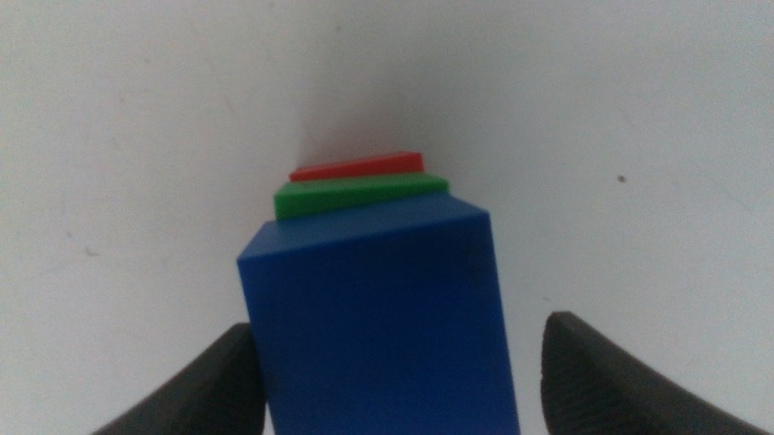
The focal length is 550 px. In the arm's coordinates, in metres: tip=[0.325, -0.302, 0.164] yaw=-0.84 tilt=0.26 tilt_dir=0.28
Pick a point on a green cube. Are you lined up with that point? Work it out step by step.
Green cube: pixel (360, 192)
Where the gripper would land: (410, 351)
Gap right in the picture ≈ -0.005 m
Gap up in the picture ≈ 0.029 m
Picture right, in the arm's axes = (cos(yaw), sin(yaw)) = (cos(-0.84), sin(-0.84)) = (0.667, -0.745)
Picture up, in the arm's axes = (-sin(yaw), cos(yaw)) = (0.745, 0.667)
Move = gap right × picture right + gap up × picture up = -0.005 × (0.667, -0.745) + 0.029 × (0.745, 0.667) = (0.018, 0.023) m
New position = tip + move = (0.325, -0.302) + (0.018, 0.023) = (0.343, -0.279) m
Length of the move = √(0.018² + 0.023²) = 0.029 m
Lined up (within 0.02 m)? 0.029 ≥ 0.02, so no
